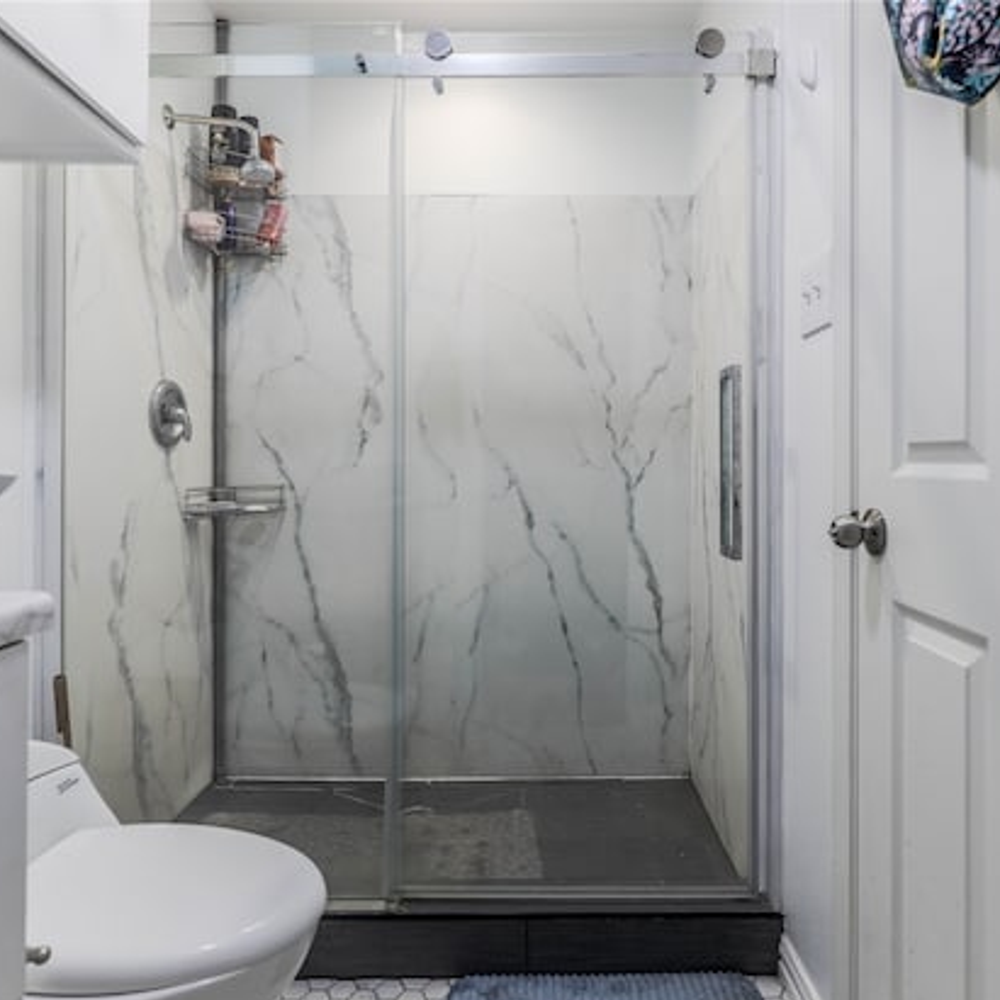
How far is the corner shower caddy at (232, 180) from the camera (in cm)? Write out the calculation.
Edge pixels: (226, 104), (226, 254)
Real size ≈ 35.1 cm
Size in the image = 254 - 104 = 150 px
Focal length ≈ 790 px
Distance = focal length * real size / size in the image = 790 * 35.1 / 150 = 184.9 cm
